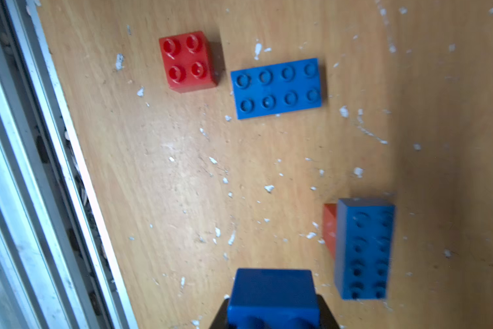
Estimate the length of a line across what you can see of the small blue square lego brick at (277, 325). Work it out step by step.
True span ≈ 3.1 cm
Opposite edges: (229, 325), (318, 325)
Span in the image = 318 − 229 = 89 px
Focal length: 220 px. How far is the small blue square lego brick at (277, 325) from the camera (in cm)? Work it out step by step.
Distance = focal length × true span ÷ span in the image = 220 × 3.1 ÷ 89 = 7.7 cm
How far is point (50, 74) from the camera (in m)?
0.187
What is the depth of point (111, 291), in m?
0.239
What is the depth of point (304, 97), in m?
0.158
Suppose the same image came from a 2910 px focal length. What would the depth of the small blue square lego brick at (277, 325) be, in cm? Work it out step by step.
Distance = focal length × true span ÷ span in the image = 2910 × 3.1 ÷ 89 = 101.4 cm
